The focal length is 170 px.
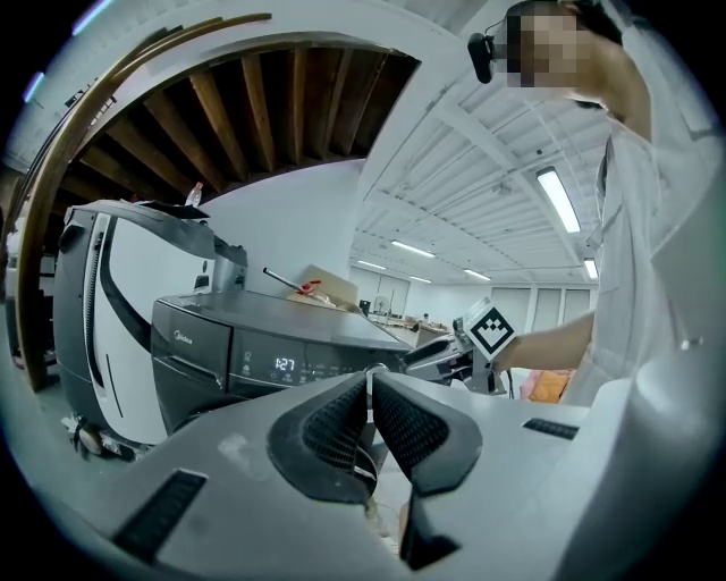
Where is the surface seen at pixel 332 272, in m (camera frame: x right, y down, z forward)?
(-0.338, -0.180, 1.781)

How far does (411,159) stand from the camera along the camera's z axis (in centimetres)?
164.4

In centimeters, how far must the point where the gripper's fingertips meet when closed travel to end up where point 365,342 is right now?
25.6

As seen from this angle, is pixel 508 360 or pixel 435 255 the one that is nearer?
pixel 508 360

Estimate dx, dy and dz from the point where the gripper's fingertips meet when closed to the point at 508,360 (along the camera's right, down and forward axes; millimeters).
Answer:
(228, 62, 111)

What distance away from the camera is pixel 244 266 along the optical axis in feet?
3.853

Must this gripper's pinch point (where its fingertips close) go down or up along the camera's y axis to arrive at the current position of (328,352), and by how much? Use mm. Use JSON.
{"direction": "down", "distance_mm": 62}

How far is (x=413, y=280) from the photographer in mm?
6460

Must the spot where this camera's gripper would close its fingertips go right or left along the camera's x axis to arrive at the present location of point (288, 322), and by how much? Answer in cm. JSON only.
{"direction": "left", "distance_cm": 18.1}

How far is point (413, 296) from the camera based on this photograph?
6.559 metres

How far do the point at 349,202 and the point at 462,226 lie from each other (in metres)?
2.133

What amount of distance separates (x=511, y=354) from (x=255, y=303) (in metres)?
0.640

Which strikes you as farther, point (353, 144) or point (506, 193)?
point (353, 144)

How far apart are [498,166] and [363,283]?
17.668 feet

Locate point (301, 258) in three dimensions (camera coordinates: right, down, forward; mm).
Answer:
(-633, -317, 1628)

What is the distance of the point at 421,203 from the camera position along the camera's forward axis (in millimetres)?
2466

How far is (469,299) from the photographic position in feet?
17.448

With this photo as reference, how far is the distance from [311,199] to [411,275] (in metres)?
4.828

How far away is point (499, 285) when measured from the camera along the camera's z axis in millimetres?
4811

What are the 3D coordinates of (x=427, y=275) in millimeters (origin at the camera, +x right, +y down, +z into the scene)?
(2160, -517, 5767)

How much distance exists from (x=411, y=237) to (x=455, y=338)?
384.7cm

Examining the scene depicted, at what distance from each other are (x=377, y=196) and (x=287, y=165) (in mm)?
1402

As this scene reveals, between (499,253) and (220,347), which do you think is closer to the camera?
(220,347)

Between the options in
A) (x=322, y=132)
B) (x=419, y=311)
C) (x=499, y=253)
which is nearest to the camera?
(x=322, y=132)

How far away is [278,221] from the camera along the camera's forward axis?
1.506 m

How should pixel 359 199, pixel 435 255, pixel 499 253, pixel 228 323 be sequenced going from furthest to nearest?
pixel 435 255
pixel 499 253
pixel 359 199
pixel 228 323

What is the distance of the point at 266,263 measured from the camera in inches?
59.13
